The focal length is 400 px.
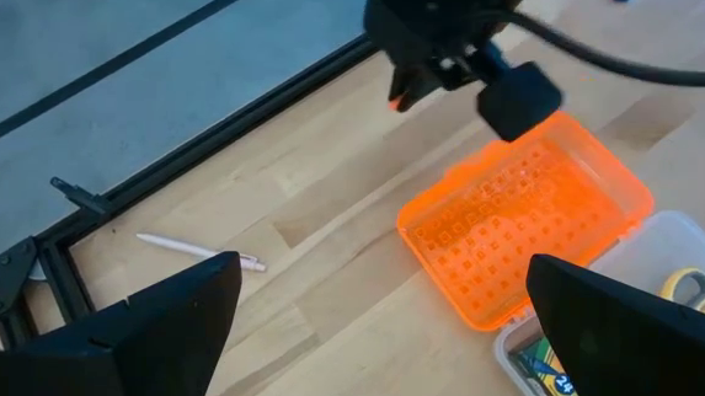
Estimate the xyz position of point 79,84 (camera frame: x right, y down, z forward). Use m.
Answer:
(-1.087, -0.453, 1.564)

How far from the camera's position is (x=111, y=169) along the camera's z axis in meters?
1.394

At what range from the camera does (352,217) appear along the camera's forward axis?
41.2cm

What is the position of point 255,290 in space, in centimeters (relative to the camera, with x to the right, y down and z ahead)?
(-9.5, 9.1, 38.6)

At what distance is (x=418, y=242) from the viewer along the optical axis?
1.283 ft

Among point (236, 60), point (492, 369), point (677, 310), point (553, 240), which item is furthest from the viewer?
point (236, 60)

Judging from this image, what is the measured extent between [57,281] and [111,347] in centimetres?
41.0

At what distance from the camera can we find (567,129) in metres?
0.416

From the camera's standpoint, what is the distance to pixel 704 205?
39.9cm

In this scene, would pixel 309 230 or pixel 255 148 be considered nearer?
pixel 309 230

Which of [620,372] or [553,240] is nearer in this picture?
[620,372]

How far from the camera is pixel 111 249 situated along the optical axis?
1.340 ft

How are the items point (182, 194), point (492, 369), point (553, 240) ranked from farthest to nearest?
point (182, 194)
point (553, 240)
point (492, 369)

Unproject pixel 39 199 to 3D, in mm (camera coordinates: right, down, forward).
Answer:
(-1092, 6, 1360)

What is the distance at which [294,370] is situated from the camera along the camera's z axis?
355 mm

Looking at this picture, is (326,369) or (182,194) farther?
(182,194)

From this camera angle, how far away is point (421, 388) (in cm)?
34.5

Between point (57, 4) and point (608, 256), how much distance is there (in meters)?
2.263

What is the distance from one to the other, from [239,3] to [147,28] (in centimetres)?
40.1

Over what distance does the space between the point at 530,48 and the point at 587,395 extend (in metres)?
0.494

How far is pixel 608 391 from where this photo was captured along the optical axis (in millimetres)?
78

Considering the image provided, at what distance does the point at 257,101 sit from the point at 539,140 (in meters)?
0.312

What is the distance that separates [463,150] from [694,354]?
1.283 feet
